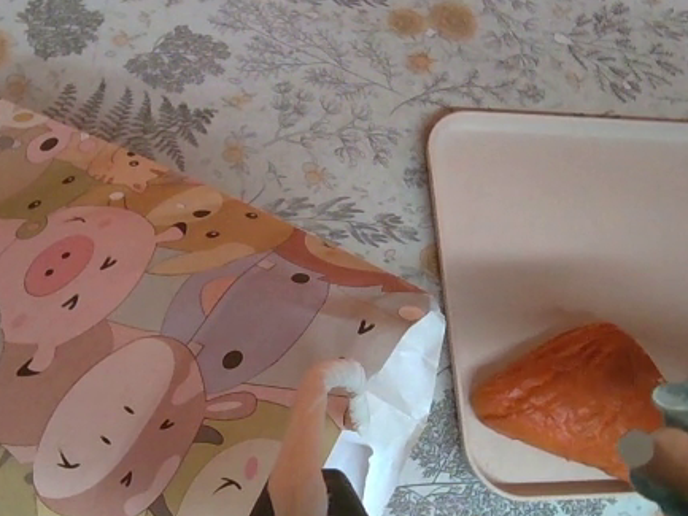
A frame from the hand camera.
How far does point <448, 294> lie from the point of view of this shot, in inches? 16.4in.
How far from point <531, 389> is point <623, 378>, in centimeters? 5.5cm.
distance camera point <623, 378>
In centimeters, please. 37.4cm.
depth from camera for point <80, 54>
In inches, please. 16.9in.
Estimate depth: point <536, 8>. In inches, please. 21.1in.
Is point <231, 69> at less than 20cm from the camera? No.
